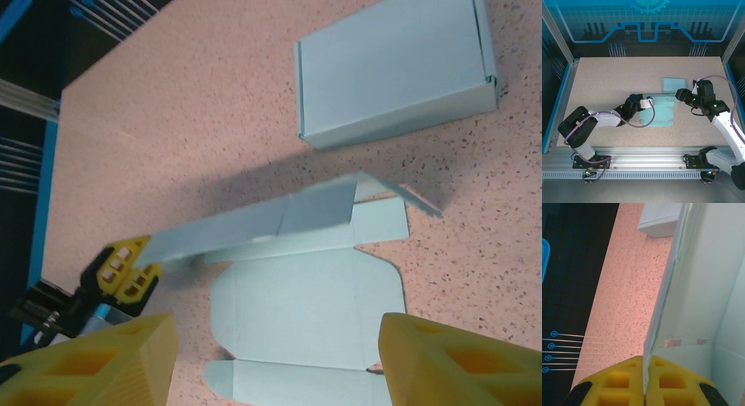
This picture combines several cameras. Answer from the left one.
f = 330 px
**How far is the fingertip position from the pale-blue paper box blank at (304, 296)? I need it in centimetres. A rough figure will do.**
23

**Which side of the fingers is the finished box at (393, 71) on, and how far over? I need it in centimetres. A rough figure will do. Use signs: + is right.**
+9

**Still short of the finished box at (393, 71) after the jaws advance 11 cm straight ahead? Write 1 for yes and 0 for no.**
1

